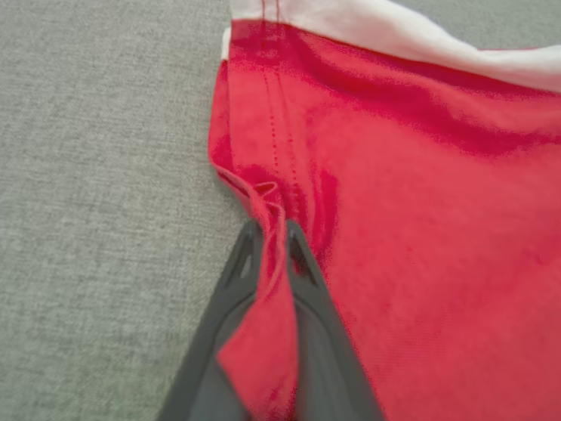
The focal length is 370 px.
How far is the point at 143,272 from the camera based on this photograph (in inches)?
4.01

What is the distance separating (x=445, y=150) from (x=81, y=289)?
12.7 cm

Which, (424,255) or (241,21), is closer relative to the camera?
(424,255)

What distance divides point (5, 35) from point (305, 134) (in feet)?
0.439

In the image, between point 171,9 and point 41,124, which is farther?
point 171,9

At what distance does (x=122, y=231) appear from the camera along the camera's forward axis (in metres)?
0.107

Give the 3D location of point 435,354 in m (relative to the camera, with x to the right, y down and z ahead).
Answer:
(0.041, 0.039, 0.100)

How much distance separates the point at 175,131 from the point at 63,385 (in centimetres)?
8.4

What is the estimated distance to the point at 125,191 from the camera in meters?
0.114

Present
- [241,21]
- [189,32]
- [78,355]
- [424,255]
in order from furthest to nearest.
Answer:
[189,32]
[241,21]
[424,255]
[78,355]

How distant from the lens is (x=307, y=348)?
0.069 metres

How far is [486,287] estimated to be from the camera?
0.364ft

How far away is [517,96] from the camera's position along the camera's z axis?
147 mm

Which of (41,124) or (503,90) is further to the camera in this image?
(503,90)

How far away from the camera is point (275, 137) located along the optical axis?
117 mm

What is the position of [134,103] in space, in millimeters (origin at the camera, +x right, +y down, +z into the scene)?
(-54, -39, 133)

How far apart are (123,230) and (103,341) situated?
3.2 cm

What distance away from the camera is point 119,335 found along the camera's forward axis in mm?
93

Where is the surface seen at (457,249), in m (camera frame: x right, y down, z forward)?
(0.054, 0.012, 0.114)

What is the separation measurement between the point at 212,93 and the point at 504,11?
18.3cm

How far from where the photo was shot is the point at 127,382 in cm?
8.8

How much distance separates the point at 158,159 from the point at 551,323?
0.130 meters

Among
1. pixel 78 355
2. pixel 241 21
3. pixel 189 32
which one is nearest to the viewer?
pixel 78 355
